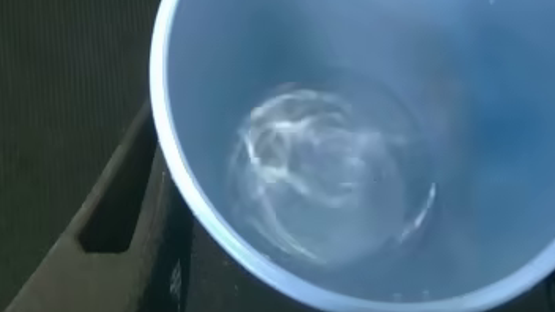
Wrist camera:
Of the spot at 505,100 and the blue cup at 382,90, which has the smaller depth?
Closer: the spot at 505,100
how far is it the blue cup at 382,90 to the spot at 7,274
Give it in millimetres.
They're about 130 mm apart.
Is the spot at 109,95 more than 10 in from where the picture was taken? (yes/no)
No.
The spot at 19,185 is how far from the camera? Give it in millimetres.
175 mm, roughly.
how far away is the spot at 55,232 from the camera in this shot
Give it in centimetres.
It's roughly 17.5 cm from the lens.
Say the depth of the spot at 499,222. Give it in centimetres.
Looks like 9.3 cm.
